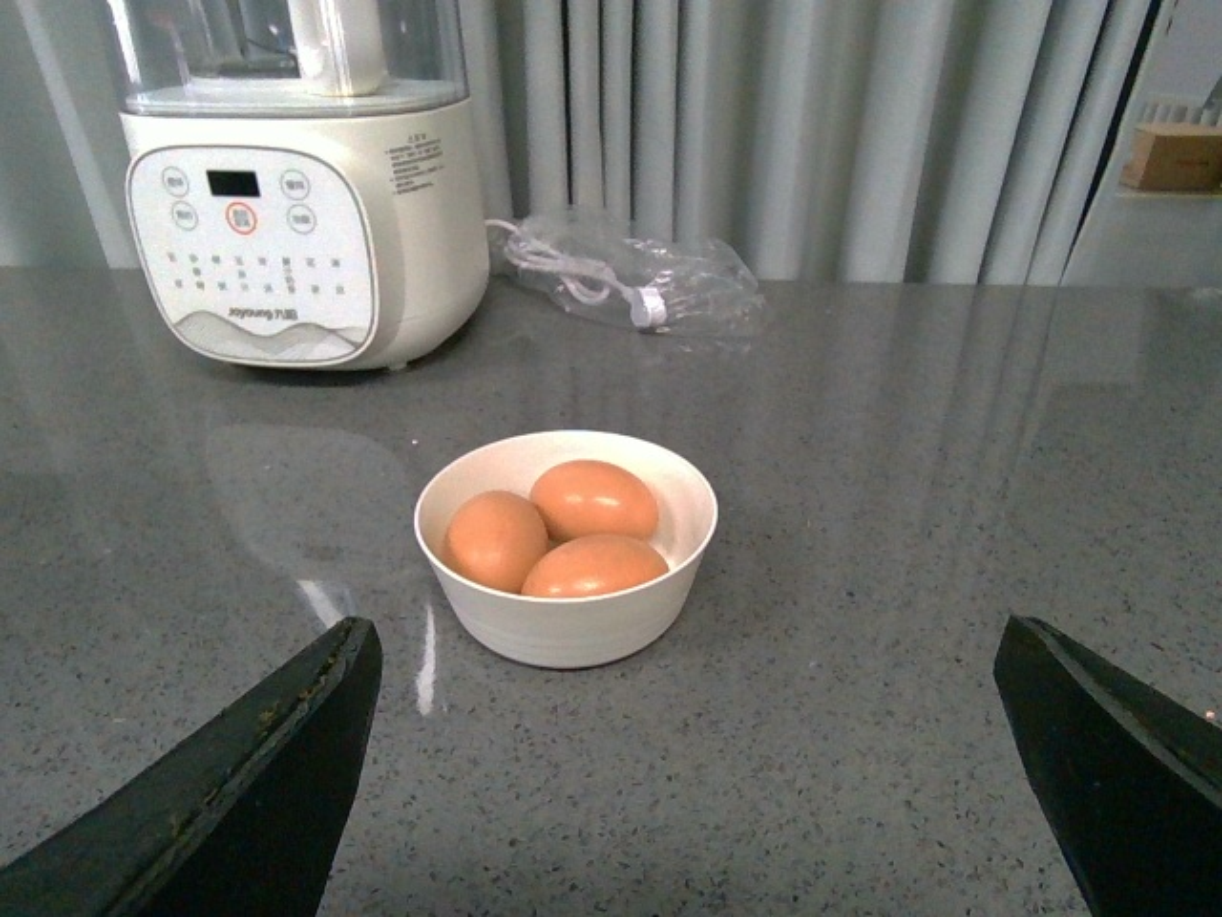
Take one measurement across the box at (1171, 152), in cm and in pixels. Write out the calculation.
Physical size ~ 6.0 cm
Opposite edges: (1171, 123), (1171, 190)
Apparent size = 190 - 123 = 67 px
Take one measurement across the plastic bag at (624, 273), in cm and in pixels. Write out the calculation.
Physical size ~ 7.3 cm
Opposite edges: (613, 323), (633, 239)
Apparent size = sqrt((633 - 613)**2 + (323 - 239)**2) = 86 px
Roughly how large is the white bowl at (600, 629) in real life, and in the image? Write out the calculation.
Physical size ~ 10.9 cm
Opposite edges: (422, 549), (703, 549)
Apparent size = 703 - 422 = 281 px
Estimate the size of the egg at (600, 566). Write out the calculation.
Physical size ~ 4.9 cm
Opposite edges: (535, 566), (667, 566)
Apparent size = 667 - 535 = 132 px
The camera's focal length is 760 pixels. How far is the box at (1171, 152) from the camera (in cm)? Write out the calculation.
Distance from the camera = focal length * physical size / apparent size = 760 * 6.0 / 67 = 68.1 cm
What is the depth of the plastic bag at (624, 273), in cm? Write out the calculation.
Distance from the camera = focal length * physical size / apparent size = 760 * 7.3 / 86 = 64.5 cm
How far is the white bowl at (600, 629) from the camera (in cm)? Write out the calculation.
Distance from the camera = focal length * physical size / apparent size = 760 * 10.9 / 281 = 29.5 cm
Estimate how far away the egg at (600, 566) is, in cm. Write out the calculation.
Distance from the camera = focal length * physical size / apparent size = 760 * 4.9 / 132 = 28.2 cm
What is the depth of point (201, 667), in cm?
28.8
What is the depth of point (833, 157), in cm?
68.3
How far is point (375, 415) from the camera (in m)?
0.470
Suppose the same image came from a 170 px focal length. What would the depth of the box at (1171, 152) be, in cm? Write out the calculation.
Distance from the camera = focal length * physical size / apparent size = 170 * 6.0 / 67 = 15.2 cm
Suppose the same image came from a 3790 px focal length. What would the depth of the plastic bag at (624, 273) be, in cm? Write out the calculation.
Distance from the camera = focal length * physical size / apparent size = 3790 * 7.3 / 86 = 321.7 cm
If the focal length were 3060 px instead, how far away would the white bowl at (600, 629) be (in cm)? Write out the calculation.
Distance from the camera = focal length * physical size / apparent size = 3060 * 10.9 / 281 = 118.7 cm
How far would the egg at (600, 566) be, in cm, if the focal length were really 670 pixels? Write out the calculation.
Distance from the camera = focal length * physical size / apparent size = 670 * 4.9 / 132 = 24.9 cm
